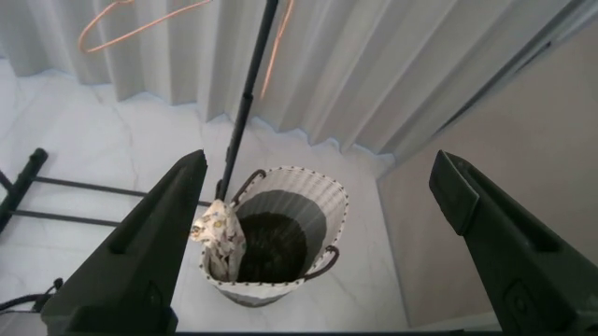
### Camera distance of the point at (291, 108) (millimetres)? Roughly is fine. Answer in JSON.
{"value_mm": 1544}

### what depth is the point at (435, 294) at
[millimetres] Roughly is fine. Answer in JSON.
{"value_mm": 1231}

### Say the depth of the point at (449, 302). [millimetres] Roughly is fine. Answer in JSON.
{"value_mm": 1167}

### Report the depth value at the point at (293, 168). [millimetres] Roughly is fine. Answer in JSON.
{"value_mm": 996}

### Need the closer of the point at (77, 226) and the point at (222, 257) to the camera. Answer in JSON.
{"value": "point at (222, 257)"}

### how far between the point at (77, 226) and the point at (122, 34)
[millimetres] Roughly is fine. Answer in JSON.
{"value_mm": 780}

### So how far away from us is the point at (122, 34) in this picture (millimetres)? Roughly is fine. Answer in JSON.
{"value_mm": 1223}

